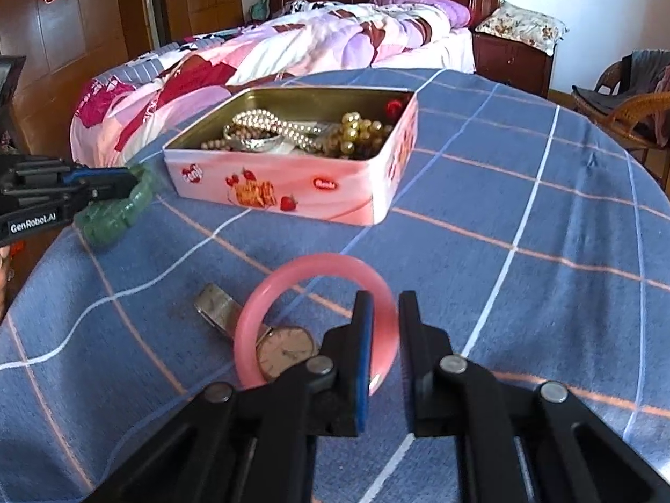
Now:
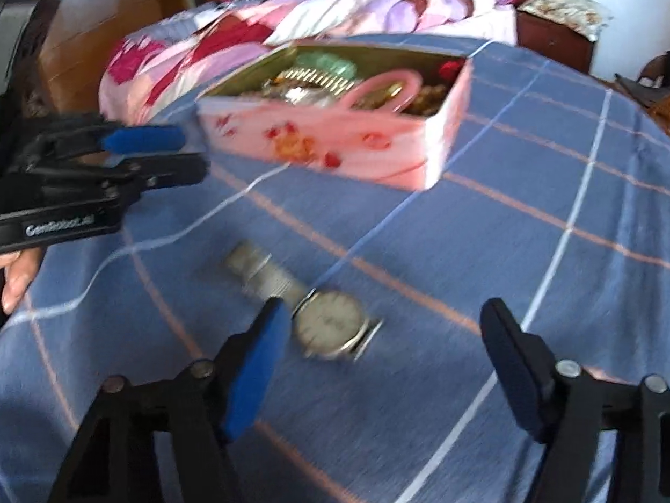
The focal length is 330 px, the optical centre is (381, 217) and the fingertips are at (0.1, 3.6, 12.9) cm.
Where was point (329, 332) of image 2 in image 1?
[285, 363]
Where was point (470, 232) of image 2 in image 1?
[417, 260]
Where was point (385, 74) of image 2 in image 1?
[334, 117]
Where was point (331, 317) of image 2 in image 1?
[287, 349]
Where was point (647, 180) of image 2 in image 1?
[596, 191]
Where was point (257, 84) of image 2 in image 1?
[218, 131]
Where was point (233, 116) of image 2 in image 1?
[197, 165]
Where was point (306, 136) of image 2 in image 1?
[263, 182]
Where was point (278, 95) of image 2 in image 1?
[238, 142]
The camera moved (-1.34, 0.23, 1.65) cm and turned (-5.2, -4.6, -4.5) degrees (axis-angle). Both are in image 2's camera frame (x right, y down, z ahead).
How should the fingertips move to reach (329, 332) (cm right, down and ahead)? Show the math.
Match in image 1: (285, 363)
Lens distortion: too large to triangulate
Estimated depth ≈ 12.4 cm
Right of the camera ≈ -2.0 cm
Down from the camera ≈ 4.6 cm
From the fingertips = (right, down, depth) - fingertips = (-2.0, 4.6, 12.4) - (0.1, 3.6, 12.9) = (-2.1, 1.0, -0.5) cm
Between the fingers? maybe
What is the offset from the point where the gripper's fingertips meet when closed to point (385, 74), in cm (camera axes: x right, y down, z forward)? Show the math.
Match in image 1: (334, 117)
Lens distortion: small
With the camera's turn undone = (334, 117) rotated by (5.2, 4.6, 4.5) degrees = (369, 82)
Shift in x = 369 - 385 = -16 px
Pixels from centre = 369 - 381 = -12 px
Depth = (focal length * move right - pixels from centre * move ahead) / shift = (330 * (-1.34) - (-12) * 1.65) / (-16) = (-442.2 - (-19.8)) / (-16) = -422.4 / (-16) = 26.4 cm
Right of the camera ≈ 0.4 cm
Down from the camera ≈ -12.2 cm
From the fingertips = (right, down, depth) - fingertips = (0.4, -12.2, 26.4) - (0.1, 3.6, 12.9) = (0.3, -15.8, 13.5) cm
Between the fingers? no
